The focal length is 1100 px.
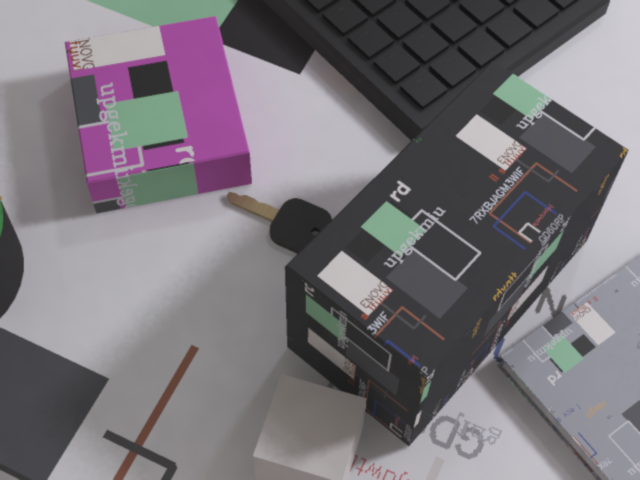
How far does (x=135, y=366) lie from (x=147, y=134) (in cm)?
10.4

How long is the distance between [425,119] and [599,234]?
9.6 cm

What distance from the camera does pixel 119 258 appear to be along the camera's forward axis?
1.612 ft

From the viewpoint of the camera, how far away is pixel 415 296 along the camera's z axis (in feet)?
1.312

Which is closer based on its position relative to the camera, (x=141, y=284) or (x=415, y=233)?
(x=415, y=233)

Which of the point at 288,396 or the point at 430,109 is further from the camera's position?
the point at 430,109

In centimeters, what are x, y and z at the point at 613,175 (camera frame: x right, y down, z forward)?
(11.8, -2.6, 44.2)

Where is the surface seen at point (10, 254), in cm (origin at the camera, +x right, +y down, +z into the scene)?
(-13.1, 0.6, 46.6)

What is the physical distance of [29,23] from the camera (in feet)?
1.827

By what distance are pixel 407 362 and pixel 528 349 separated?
9.2 cm

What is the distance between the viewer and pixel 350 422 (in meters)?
0.419

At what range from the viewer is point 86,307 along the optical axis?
47.9cm

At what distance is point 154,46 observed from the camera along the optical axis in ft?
1.693

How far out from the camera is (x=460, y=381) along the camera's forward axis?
1.485 ft

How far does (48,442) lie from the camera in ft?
1.474

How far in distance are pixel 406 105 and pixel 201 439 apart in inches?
7.21

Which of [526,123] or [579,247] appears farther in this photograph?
[579,247]
